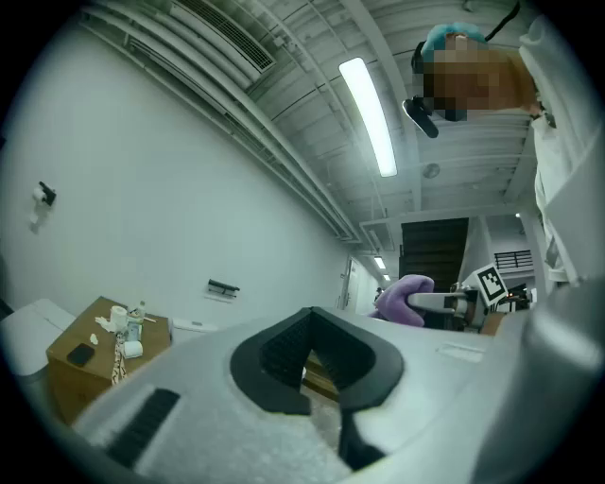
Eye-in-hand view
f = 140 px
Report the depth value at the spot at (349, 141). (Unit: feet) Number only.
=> 5.0
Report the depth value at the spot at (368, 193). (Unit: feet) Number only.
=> 7.3
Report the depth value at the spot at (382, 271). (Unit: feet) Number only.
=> 14.8
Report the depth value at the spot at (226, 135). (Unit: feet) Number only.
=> 4.4
